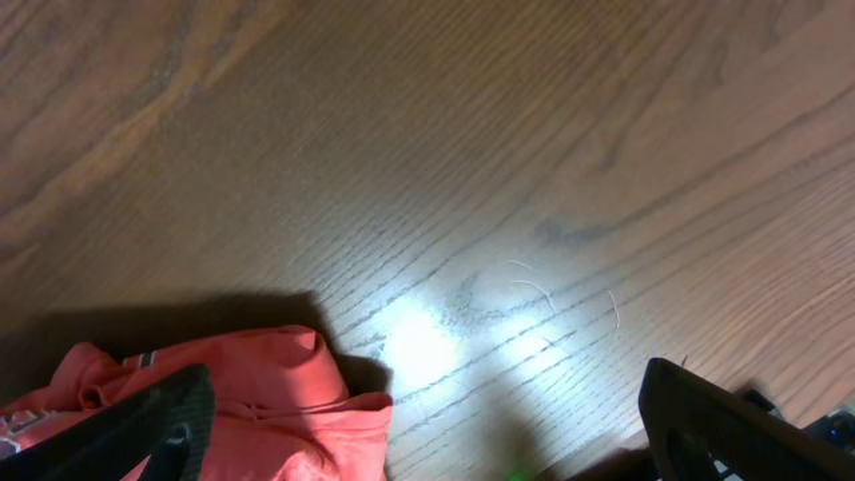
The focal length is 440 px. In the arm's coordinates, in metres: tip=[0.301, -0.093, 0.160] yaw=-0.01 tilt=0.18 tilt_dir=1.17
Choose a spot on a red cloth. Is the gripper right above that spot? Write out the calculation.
Red cloth: pixel (298, 432)
Spot straight below the gripper: (405, 222)
Offset right in the image ≈ -0.067 m
Offset up in the image ≈ -0.121 m
Image right, in the arm's axes = (cos(yaw), sin(yaw)) = (cos(-0.01), sin(-0.01)) = (1.000, -0.010)
Image up, in the arm's axes = (-sin(yaw), cos(yaw)) = (0.010, 1.000)
Move = offset right × image right + offset up × image up = -0.067 × (1.000, -0.010) + (-0.121) × (0.010, 1.000) = (-0.068, -0.120) m
Goal = tip + move = (0.301, -0.093) + (-0.068, -0.120) = (0.233, -0.213) m
Distance to move = √((-0.068)² + (-0.120)²) = 0.138 m
Lined up (within 0.02 m)? 0.138 ≥ 0.02, so no
